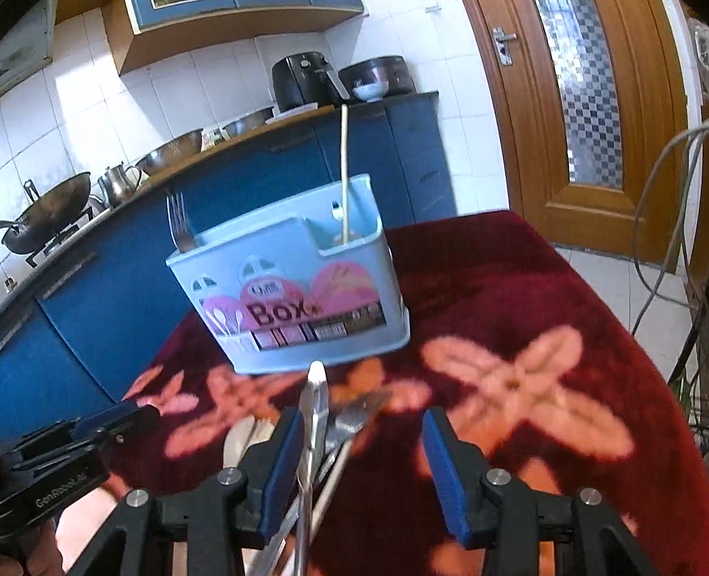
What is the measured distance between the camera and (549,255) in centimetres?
34.3

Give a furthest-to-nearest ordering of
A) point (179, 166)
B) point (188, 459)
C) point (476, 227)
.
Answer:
point (179, 166) > point (476, 227) > point (188, 459)

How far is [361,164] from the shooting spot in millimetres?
1080

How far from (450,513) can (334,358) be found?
0.229 meters

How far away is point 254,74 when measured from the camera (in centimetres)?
121.6

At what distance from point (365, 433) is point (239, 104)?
145.0cm

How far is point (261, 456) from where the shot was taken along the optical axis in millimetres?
83

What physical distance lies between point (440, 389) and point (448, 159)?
1540 millimetres

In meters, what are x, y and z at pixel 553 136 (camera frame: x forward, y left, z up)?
(1.098, -0.836, 0.687)

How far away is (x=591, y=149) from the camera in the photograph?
3.341 feet

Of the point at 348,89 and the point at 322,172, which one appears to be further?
the point at 348,89

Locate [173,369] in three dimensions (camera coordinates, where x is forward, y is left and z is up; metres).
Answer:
(0.366, 0.237, -0.099)

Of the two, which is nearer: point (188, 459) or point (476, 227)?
point (188, 459)

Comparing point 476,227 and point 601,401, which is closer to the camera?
point 601,401

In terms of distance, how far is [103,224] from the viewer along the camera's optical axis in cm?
52.7

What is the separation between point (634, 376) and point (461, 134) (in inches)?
58.93

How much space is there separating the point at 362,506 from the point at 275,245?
0.623 ft

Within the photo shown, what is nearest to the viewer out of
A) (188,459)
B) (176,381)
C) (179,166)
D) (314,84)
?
(188,459)

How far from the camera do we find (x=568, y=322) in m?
0.244

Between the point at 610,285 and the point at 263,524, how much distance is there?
146.0cm

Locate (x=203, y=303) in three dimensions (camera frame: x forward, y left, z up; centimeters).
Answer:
(28.1, 14.1, -1.1)

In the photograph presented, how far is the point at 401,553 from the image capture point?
0.422 ft

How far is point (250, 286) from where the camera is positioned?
260 millimetres
